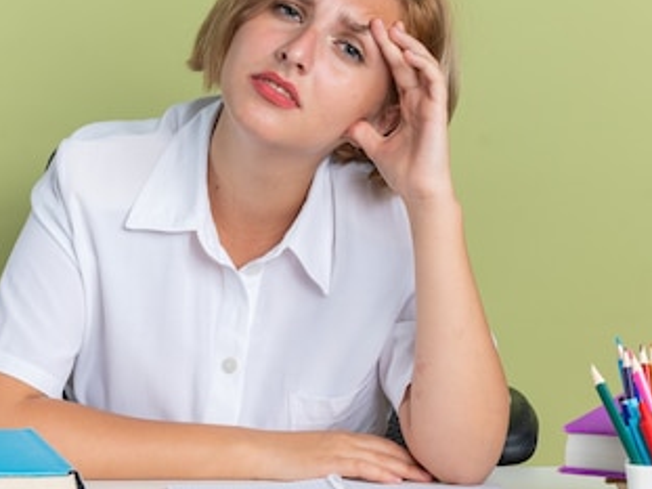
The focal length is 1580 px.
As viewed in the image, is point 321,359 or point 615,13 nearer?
point 321,359

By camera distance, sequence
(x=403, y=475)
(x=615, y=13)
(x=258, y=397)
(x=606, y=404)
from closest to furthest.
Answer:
(x=606, y=404), (x=403, y=475), (x=258, y=397), (x=615, y=13)

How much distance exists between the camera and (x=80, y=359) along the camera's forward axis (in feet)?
7.02

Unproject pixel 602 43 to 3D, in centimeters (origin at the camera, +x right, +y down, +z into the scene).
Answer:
(49, -36, 281)

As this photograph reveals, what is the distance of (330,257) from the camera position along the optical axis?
6.96ft

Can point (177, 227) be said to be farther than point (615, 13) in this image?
No

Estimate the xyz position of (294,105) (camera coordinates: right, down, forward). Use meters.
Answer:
(-0.04, -0.17, 1.97)

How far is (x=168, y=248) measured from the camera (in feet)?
6.87

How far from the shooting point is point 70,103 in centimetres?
272

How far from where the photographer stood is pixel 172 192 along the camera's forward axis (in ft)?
6.88

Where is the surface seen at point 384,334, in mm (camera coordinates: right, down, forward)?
(78, 121, 2126)

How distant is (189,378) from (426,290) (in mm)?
377

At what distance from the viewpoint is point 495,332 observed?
9.28 ft

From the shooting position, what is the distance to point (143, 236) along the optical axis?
2087mm

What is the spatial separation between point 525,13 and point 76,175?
104 centimetres

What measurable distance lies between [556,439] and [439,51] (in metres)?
1.00

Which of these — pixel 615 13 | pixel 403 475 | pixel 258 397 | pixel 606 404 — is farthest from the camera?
pixel 615 13

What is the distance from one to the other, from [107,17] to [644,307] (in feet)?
3.54

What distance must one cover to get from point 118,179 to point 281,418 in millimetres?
388

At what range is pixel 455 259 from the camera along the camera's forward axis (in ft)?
6.33

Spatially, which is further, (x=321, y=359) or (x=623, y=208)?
(x=623, y=208)

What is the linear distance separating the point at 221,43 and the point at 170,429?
1.96 feet

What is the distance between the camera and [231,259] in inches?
83.1
